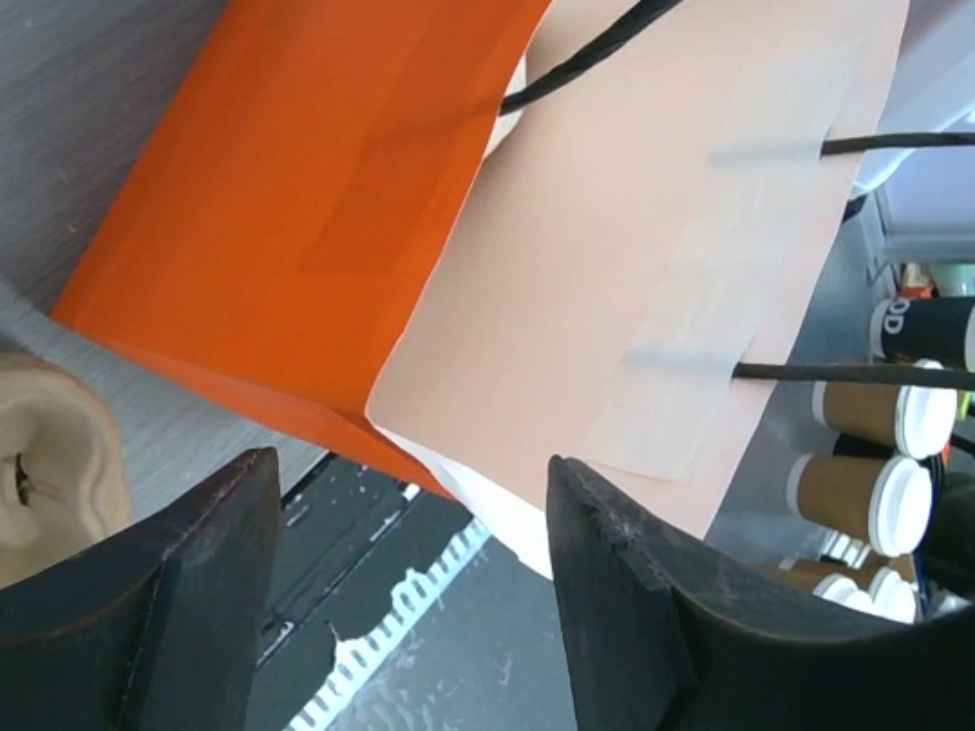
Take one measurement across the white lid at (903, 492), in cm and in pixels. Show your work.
Actual span ≈ 8.8 cm
Edge pixels: (892, 557), (909, 458)
Span in pixels = √((909 - 892)² + (557 - 458)²) = 100 px
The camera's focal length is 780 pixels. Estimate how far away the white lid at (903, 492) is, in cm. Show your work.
Distance from the camera = focal length · actual span / span in pixels = 780 · 8.8 / 100 = 68.6 cm
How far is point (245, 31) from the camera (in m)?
0.333
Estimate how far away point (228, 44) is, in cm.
34.2
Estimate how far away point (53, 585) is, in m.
0.081
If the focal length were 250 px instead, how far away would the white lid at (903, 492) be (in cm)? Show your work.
Distance from the camera = focal length · actual span / span in pixels = 250 · 8.8 / 100 = 22.0 cm
